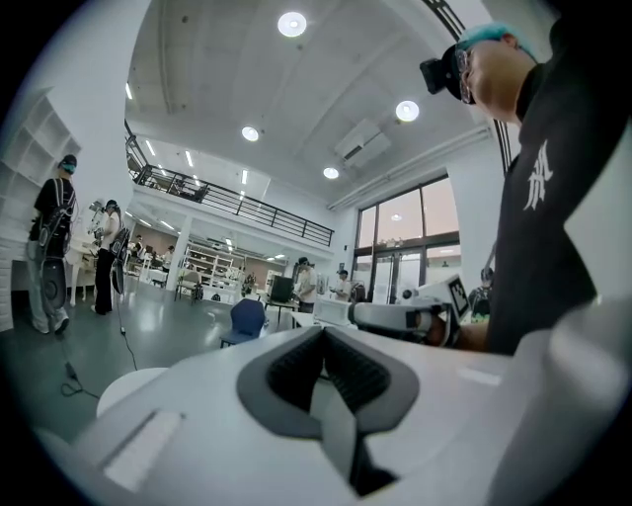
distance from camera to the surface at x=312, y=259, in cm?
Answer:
649.0 centimetres
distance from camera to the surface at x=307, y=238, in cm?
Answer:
596.8 centimetres
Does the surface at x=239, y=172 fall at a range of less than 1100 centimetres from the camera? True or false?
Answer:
true
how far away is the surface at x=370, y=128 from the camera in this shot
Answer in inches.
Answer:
126.6 inches
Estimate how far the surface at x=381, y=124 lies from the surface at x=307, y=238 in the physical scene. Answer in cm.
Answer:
463.1 centimetres
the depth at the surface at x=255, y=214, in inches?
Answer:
199.3 inches
